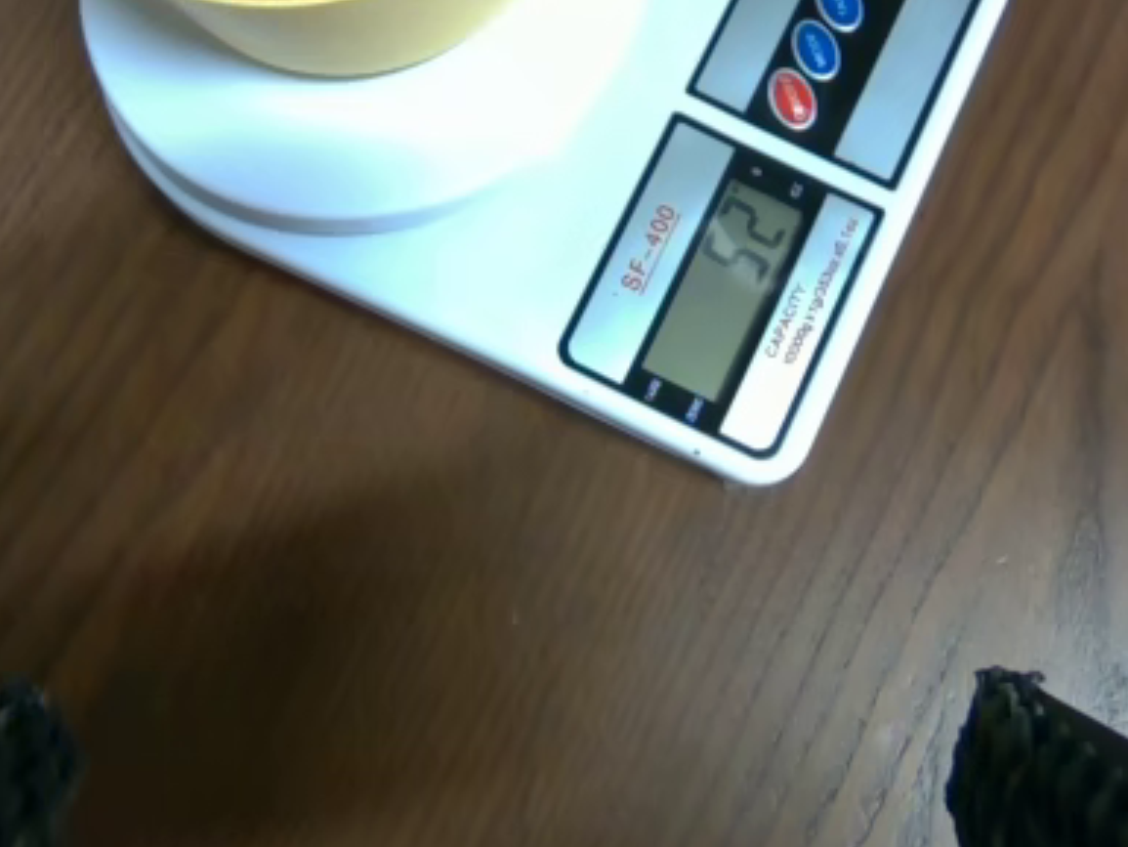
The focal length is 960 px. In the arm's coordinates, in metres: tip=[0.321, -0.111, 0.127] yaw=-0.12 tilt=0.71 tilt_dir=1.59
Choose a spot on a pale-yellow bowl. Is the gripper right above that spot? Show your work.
Pale-yellow bowl: at (385, 24)
Where the gripper would land: (580, 685)
Gap right in the picture ≈ -0.034 m
Gap up in the picture ≈ 0.128 m
Picture right, in the arm's axes = (cos(yaw), sin(yaw)) = (cos(-0.12), sin(-0.12)) = (0.993, -0.120)
Picture up, in the arm's axes = (-sin(yaw), cos(yaw)) = (0.120, 0.993)
Move = gap right × picture right + gap up × picture up = -0.034 × (0.993, -0.120) + 0.128 × (0.120, 0.993) = (-0.018, 0.131) m
New position = tip + move = (0.321, -0.111) + (-0.018, 0.131) = (0.303, 0.020) m
Distance to move = √((-0.018)² + 0.131²) = 0.132 m
Lined up (within 0.02 m)? 0.132 ≥ 0.02, so no
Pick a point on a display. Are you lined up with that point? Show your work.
Display: at (751, 238)
Where the gripper would land: (580, 685)
Gap right in the picture ≈ 0.042 m
Gap up in the picture ≈ 0.103 m
Picture right, in the arm's axes = (cos(yaw), sin(yaw)) = (cos(-0.12), sin(-0.12)) = (0.993, -0.120)
Picture up, in the arm's axes = (-sin(yaw), cos(yaw)) = (0.120, 0.993)
Move = gap right × picture right + gap up × picture up = 0.042 × (0.993, -0.120) + 0.103 × (0.120, 0.993) = (0.054, 0.097) m
New position = tip + move = (0.321, -0.111) + (0.054, 0.097) = (0.375, -0.014) m
Distance to move = √(0.054² + 0.097²) = 0.111 m
Lined up (within 0.02 m)? 0.111 ≥ 0.02, so no
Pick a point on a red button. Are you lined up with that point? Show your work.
Red button: at (789, 92)
Where the gripper would land: (580, 685)
Gap right in the picture ≈ 0.053 m
Gap up in the picture ≈ 0.139 m
Picture right, in the arm's axes = (cos(yaw), sin(yaw)) = (cos(-0.12), sin(-0.12)) = (0.993, -0.120)
Picture up, in the arm's axes = (-sin(yaw), cos(yaw)) = (0.120, 0.993)
Move = gap right × picture right + gap up × picture up = 0.053 × (0.993, -0.120) + 0.139 × (0.120, 0.993) = (0.069, 0.132) m
New position = tip + move = (0.321, -0.111) + (0.069, 0.132) = (0.390, 0.021) m
Distance to move = √(0.069² + 0.132²) = 0.149 m
Lined up (within 0.02 m)? 0.149 ≥ 0.02, so no
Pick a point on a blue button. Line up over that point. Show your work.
Blue button: at (842, 4)
Where the gripper would land: (580, 685)
Gap right in the picture ≈ 0.067 m
Gap up in the picture ≈ 0.163 m
Picture right, in the arm's axes = (cos(yaw), sin(yaw)) = (cos(-0.12), sin(-0.12)) = (0.993, -0.120)
Picture up, in the arm's axes = (-sin(yaw), cos(yaw)) = (0.120, 0.993)
Move = gap right × picture right + gap up × picture up = 0.067 × (0.993, -0.120) + 0.163 × (0.120, 0.993) = (0.086, 0.154) m
New position = tip + move = (0.321, -0.111) + (0.086, 0.154) = (0.407, 0.043) m
Distance to move = √(0.086² + 0.154²) = 0.176 m
Lined up already (within 0.02 m)? 0.176 ≥ 0.02, so no
